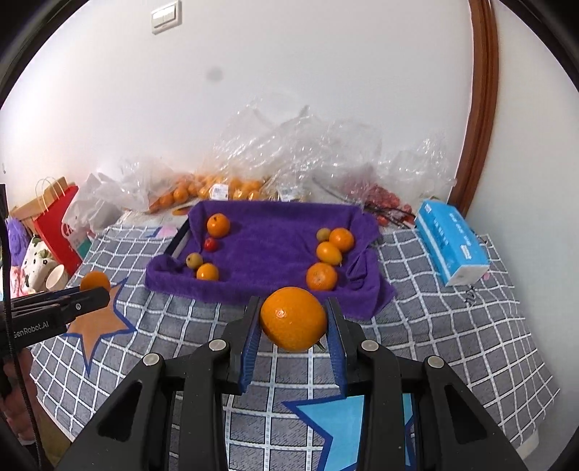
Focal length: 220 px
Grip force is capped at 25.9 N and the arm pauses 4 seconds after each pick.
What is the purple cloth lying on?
A table with a checked cover
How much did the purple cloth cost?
I can't tell its price from the photo.
How much distance separates the camera from the blue tissue pack at (452, 243) (inches)?
11.3
How far is the blue tissue pack at (452, 243) located from the towel at (271, 243) (inches)?
11.8
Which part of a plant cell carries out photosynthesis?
The chloroplast
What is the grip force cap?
The grip force cap is 25.9 N.
Camera distance of the surface at (291, 158) (inches)?
16.9
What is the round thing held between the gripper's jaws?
An orange fruit
What is the direct line distance between the surface at (385, 146) and the surface at (323, 360) (inches)?
19.4
